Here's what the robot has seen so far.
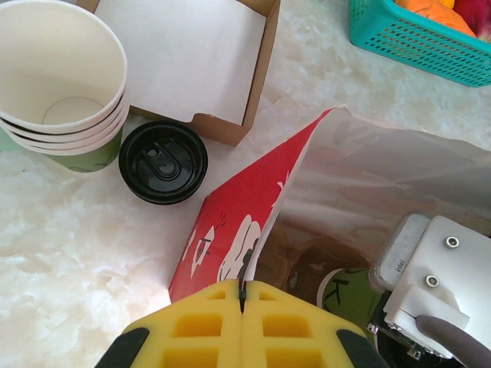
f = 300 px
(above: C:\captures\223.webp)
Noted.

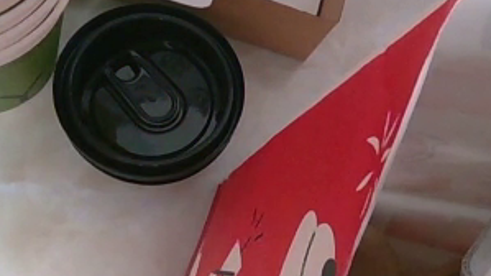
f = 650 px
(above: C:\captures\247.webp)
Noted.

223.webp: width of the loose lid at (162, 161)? 0.089 metres
